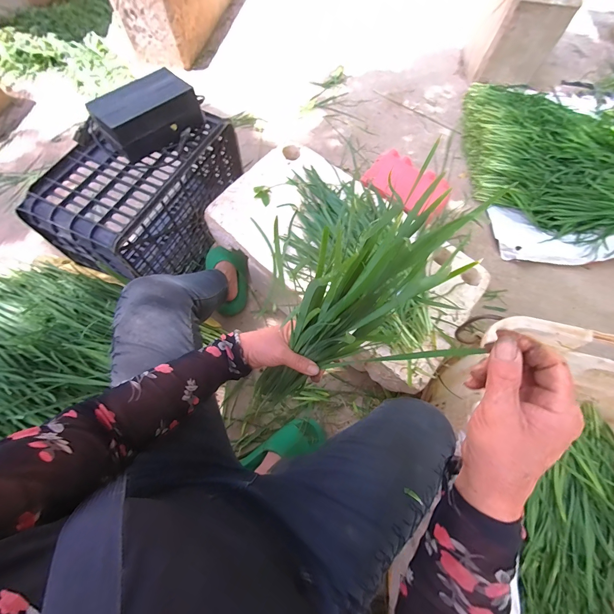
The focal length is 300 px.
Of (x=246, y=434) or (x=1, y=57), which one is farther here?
(x=1, y=57)

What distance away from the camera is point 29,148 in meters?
1.148

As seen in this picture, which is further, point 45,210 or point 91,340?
point 91,340

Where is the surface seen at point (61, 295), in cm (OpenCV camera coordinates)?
(-60.4, -2.9, 72.8)

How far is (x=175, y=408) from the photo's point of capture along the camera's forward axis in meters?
0.362

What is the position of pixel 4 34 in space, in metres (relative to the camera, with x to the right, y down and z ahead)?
(-1.280, -1.153, 1.253)

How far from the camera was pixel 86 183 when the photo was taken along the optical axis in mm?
665

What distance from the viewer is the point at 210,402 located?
0.497m

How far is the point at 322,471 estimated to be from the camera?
0.448 meters

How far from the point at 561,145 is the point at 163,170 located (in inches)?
49.85

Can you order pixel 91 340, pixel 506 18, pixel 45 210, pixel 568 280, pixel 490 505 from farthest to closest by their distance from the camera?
pixel 506 18 → pixel 568 280 → pixel 91 340 → pixel 45 210 → pixel 490 505

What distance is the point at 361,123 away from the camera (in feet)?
4.083

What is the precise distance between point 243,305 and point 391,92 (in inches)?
46.33

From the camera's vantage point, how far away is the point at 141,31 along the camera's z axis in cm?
123.7

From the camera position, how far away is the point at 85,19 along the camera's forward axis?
1.408m

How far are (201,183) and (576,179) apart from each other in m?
1.225

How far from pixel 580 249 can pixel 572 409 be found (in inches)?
42.26

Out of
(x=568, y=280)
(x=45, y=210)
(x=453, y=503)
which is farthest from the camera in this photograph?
(x=568, y=280)

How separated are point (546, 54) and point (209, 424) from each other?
5.726 feet

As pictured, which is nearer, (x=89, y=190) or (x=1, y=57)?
(x=89, y=190)

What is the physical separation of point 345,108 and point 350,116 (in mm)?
54

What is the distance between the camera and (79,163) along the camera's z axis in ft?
2.238

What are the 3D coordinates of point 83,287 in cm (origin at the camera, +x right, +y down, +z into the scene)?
(-57.5, -5.0, 76.2)
